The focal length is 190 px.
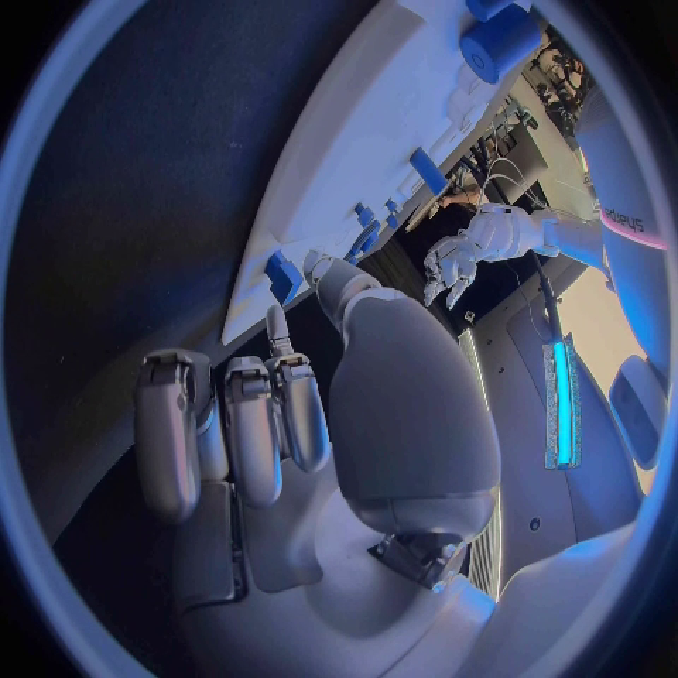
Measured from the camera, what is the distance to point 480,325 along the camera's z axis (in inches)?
89.19

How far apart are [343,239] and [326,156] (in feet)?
0.557

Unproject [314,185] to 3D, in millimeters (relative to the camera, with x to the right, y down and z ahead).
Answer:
(-9, -54, 74)

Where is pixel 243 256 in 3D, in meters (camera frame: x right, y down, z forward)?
(-0.055, -0.040, 0.104)

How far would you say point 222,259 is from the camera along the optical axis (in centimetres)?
9.3

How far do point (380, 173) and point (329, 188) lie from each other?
0.060m

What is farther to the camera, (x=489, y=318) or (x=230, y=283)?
(x=489, y=318)

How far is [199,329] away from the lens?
120mm

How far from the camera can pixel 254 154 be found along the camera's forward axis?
0.061 metres

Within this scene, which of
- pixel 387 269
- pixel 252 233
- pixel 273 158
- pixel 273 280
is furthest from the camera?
pixel 387 269

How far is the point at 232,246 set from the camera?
0.305 feet

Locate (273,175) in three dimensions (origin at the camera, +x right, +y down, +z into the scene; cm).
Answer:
(-2.9, -6.2, 7.5)

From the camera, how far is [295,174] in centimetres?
7.1

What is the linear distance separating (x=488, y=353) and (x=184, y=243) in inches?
103.64

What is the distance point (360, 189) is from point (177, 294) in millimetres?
126

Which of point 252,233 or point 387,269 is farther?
point 387,269

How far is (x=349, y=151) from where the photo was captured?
0.236ft

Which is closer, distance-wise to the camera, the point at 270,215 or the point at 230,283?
the point at 270,215

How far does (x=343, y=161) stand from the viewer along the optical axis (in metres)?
0.076

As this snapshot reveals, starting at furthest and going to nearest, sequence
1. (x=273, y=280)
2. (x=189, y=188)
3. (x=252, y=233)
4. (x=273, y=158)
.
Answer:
1. (x=273, y=280)
2. (x=252, y=233)
3. (x=273, y=158)
4. (x=189, y=188)

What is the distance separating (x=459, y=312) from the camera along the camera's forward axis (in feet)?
8.126

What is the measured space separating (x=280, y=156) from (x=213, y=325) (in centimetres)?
11.3

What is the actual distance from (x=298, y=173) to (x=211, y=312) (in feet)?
0.320
